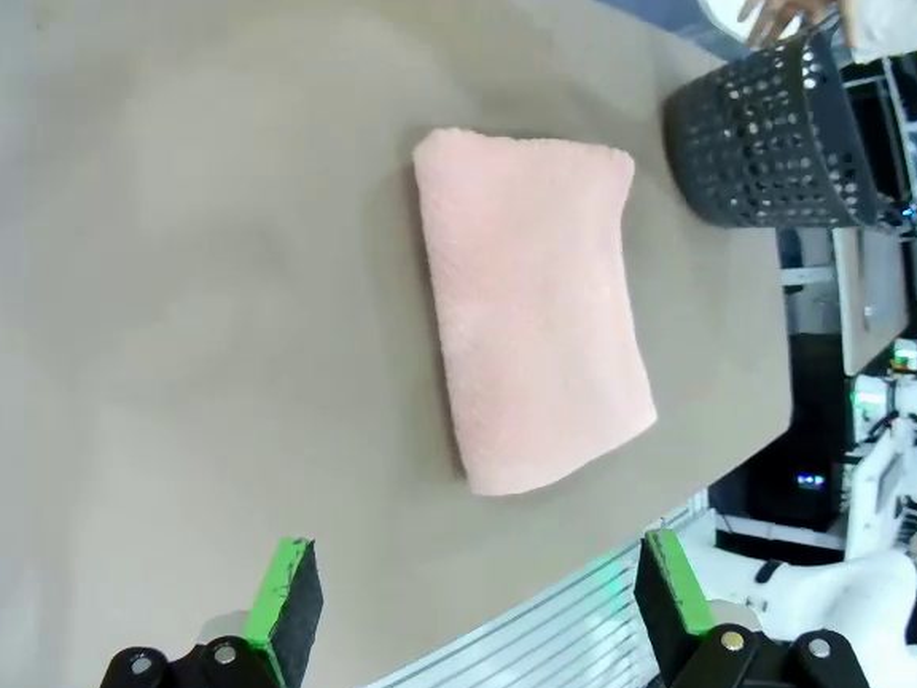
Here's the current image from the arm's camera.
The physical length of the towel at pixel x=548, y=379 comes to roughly 24.5 centimeters.
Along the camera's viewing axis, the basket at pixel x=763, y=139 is 50.7 centimeters out.
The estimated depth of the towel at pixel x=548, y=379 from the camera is 41.2 centimeters.
